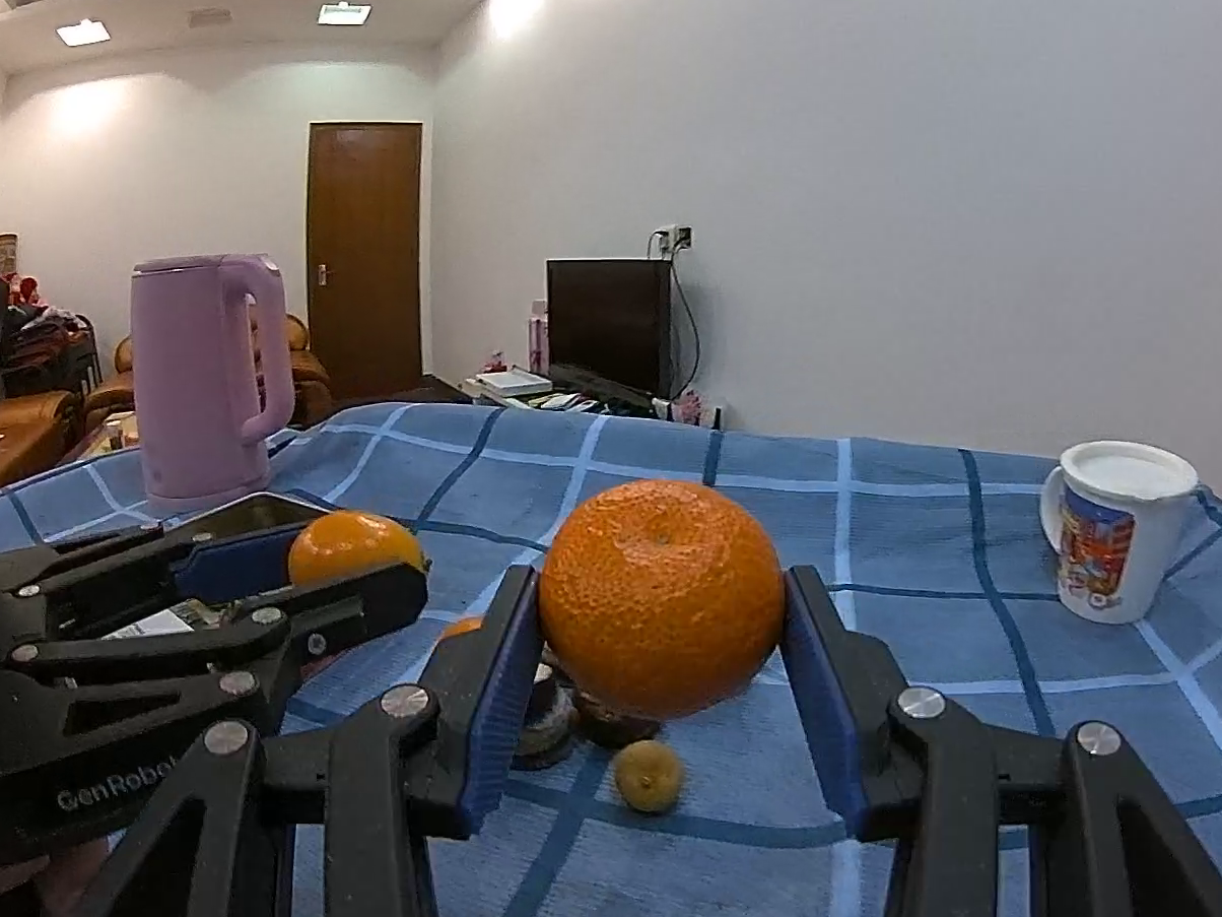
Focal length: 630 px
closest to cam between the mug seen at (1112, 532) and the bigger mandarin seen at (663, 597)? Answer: The bigger mandarin.
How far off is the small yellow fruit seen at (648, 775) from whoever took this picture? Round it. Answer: Approximately 20 centimeters.
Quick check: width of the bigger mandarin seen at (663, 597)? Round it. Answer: Approximately 4 centimeters.
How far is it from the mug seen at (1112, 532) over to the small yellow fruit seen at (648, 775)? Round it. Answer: Approximately 29 centimeters.
